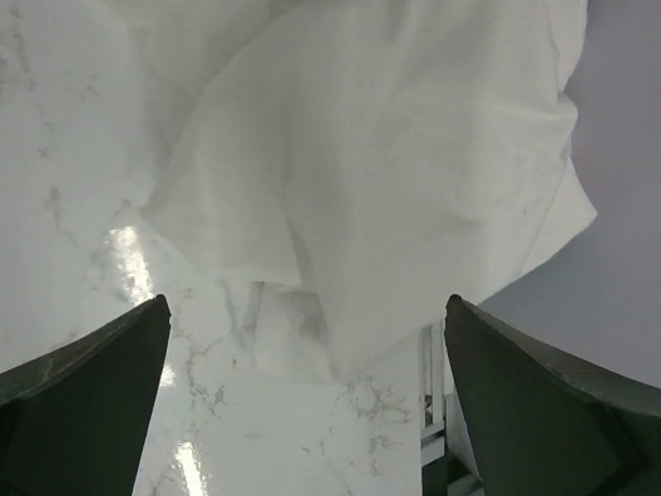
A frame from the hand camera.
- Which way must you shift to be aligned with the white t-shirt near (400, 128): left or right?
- right
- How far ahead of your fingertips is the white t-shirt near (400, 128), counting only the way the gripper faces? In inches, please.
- 3.7 in
